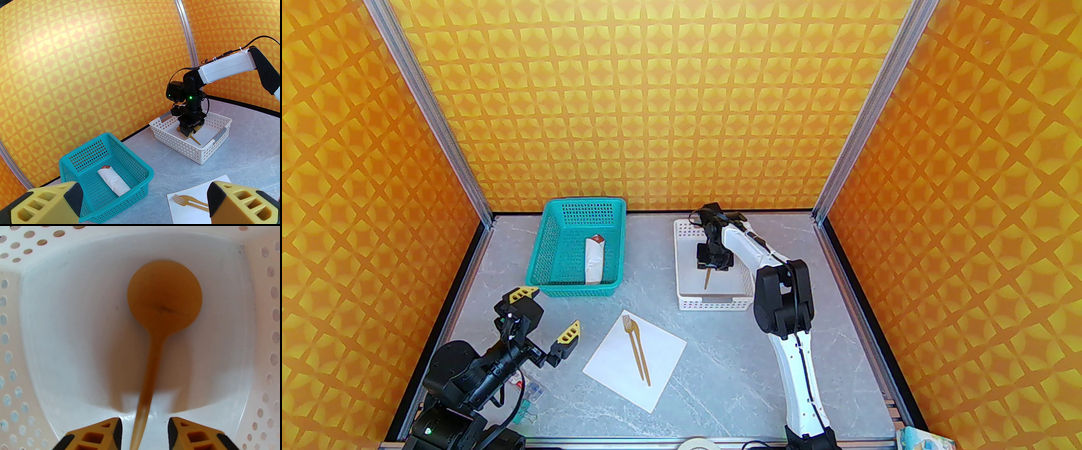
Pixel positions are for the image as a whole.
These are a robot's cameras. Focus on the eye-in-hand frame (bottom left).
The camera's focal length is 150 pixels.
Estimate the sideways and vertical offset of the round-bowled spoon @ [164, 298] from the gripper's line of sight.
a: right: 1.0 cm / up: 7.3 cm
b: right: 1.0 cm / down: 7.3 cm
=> a
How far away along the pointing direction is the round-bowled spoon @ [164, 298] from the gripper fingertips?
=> 2.1 cm
